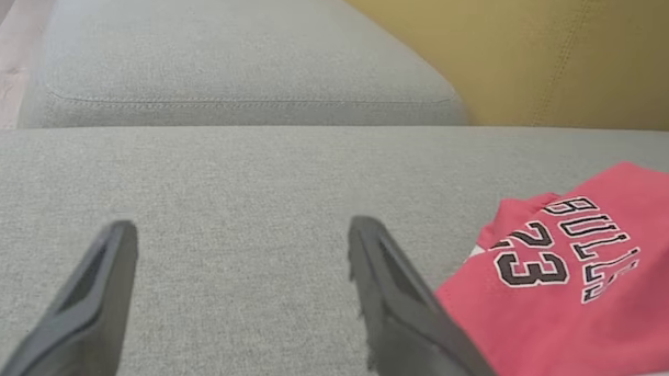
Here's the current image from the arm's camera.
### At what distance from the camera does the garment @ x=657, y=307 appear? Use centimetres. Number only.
23.1

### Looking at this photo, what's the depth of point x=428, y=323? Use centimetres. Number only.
8.2

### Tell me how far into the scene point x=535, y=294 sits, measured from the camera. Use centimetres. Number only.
24.2

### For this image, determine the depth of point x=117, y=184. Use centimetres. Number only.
33.4

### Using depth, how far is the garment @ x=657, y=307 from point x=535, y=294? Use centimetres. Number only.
4.3

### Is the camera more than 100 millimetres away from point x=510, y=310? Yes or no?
Yes.

